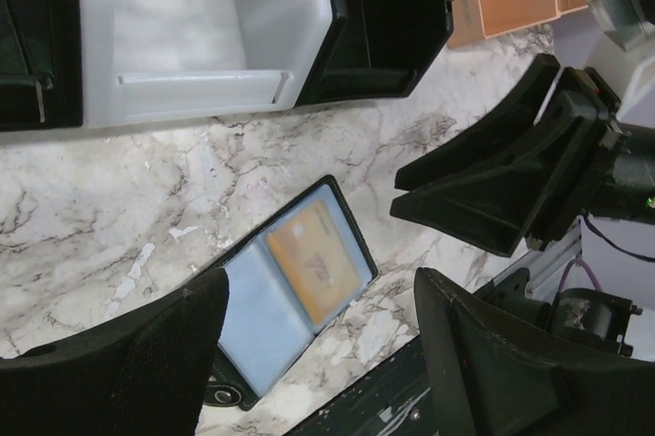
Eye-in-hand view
- Do you know how far the fingertips are from the card holder at pixel (300, 266), in centimetres?
= 15.1
